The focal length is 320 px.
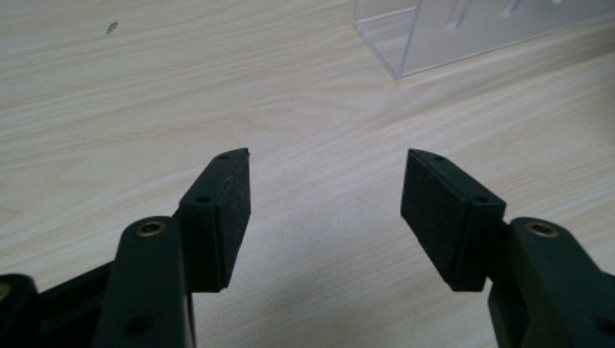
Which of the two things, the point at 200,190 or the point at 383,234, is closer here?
the point at 200,190

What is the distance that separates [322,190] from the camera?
0.157 m

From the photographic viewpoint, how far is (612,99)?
190 millimetres

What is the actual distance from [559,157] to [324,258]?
0.457 ft

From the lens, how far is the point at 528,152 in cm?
16.9

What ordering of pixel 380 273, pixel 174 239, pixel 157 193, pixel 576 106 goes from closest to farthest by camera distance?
pixel 174 239, pixel 380 273, pixel 157 193, pixel 576 106

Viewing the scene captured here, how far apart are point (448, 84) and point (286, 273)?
153mm

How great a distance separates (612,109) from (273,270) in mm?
218

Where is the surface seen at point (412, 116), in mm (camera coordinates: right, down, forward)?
(62, -33, 183)

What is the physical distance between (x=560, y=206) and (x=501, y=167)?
3.1 cm

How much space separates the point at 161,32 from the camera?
23.0cm

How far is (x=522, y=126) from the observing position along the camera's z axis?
0.587ft

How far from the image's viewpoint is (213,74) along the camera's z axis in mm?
204

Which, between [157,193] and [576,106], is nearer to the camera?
[157,193]

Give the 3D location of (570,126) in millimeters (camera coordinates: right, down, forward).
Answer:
(152, -27, 179)

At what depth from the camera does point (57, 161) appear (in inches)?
6.59

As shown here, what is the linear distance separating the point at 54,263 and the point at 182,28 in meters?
0.176

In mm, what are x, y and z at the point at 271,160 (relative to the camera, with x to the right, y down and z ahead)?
(-18, -7, 167)

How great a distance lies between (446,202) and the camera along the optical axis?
8.5 cm

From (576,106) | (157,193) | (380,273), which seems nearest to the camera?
(380,273)

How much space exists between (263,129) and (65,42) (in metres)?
0.170

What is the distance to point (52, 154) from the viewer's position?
0.558 ft
